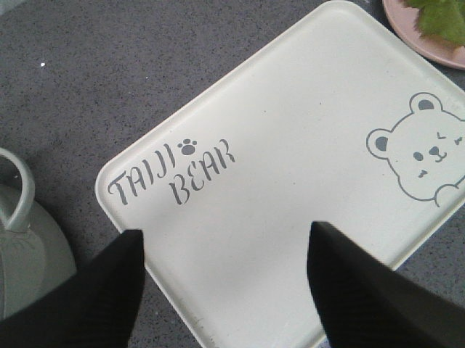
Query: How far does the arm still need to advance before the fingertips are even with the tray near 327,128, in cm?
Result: 27.7 centimeters.
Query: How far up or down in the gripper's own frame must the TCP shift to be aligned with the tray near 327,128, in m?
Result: Move the gripper 0.043 meters down.
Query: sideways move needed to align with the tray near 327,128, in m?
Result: Approximately 0.118 meters to the right.
